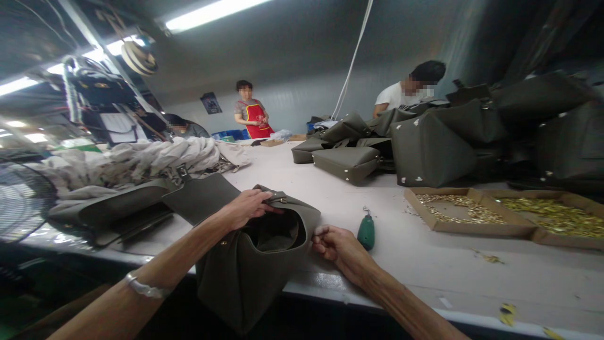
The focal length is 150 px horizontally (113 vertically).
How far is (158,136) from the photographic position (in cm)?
102.8

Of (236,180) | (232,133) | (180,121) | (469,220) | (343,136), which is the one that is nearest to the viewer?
(469,220)

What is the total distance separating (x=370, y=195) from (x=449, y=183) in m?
0.211

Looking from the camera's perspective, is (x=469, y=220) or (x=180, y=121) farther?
(x=180, y=121)

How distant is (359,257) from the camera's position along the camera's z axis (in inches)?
8.93

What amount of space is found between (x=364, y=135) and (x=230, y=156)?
74.0 cm

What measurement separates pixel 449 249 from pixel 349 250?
20.3 centimetres

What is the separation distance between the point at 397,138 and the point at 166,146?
93.9 cm

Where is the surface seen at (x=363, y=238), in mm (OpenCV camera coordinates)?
(133, 178, 291)

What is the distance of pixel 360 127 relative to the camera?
0.727 m

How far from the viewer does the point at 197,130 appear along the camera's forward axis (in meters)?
2.119

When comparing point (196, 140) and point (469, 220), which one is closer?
point (469, 220)

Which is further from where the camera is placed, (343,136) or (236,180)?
(343,136)

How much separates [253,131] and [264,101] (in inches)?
96.00

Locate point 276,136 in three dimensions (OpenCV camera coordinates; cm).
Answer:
(-18.8, -44.9, 147.5)

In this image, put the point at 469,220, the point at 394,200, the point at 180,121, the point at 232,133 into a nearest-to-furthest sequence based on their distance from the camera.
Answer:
the point at 469,220 → the point at 394,200 → the point at 180,121 → the point at 232,133

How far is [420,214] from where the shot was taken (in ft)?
1.207

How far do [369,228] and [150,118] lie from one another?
1.402 metres

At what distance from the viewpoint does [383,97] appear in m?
1.388

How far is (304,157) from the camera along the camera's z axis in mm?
752

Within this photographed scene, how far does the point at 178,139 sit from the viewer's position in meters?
0.702

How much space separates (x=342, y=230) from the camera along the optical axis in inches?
11.48

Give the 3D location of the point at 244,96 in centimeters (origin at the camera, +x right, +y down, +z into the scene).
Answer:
(-68.2, -131.6, 200.0)
